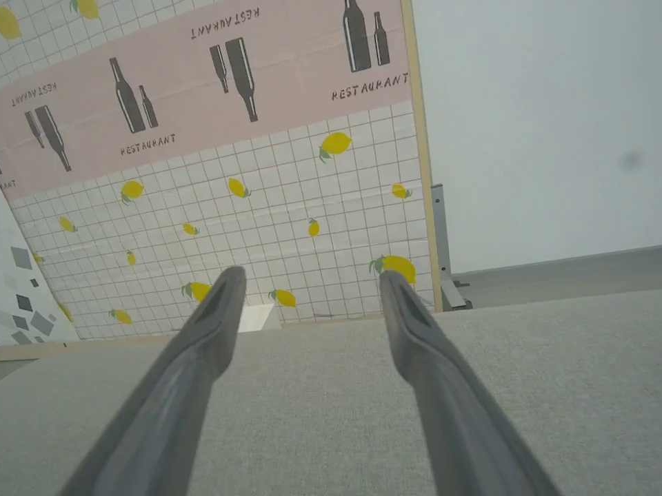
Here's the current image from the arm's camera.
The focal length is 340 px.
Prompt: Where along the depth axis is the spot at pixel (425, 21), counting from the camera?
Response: 87.0 cm

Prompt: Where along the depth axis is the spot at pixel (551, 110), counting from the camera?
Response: 91.3 cm

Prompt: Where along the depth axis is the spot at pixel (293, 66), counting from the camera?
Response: 78.6 cm

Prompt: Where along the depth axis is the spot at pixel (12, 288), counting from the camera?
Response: 113.3 cm

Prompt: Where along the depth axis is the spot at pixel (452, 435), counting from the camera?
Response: 6.5 cm

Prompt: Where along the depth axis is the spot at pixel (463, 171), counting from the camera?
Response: 99.3 cm

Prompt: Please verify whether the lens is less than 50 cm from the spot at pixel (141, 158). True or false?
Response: false

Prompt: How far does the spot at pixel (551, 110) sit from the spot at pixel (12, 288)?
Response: 182.9 cm

